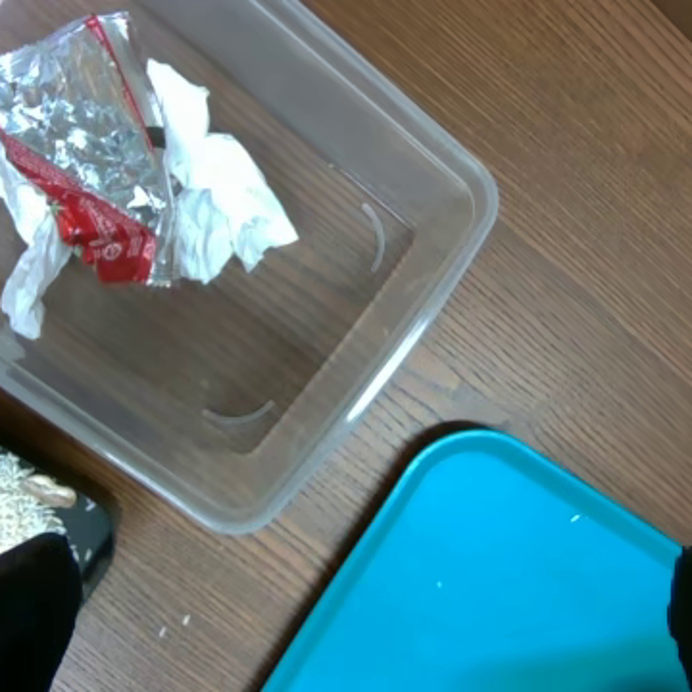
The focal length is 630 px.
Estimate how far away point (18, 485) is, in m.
0.32
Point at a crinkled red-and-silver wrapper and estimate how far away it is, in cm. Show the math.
Position in the image: (60, 95)
Edge pixels: (34, 44), (116, 282)
Apparent size = √((116 − 34)² + (282 − 44)²) = 252 px
Physical size ≈ 10.7 cm
Depth = focal length × physical size / apparent size = 630 × 10.7 / 252 = 26.8 cm
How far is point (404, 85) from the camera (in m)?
0.36
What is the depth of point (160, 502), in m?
0.34
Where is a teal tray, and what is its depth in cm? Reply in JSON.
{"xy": [496, 594], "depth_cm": 36.5}
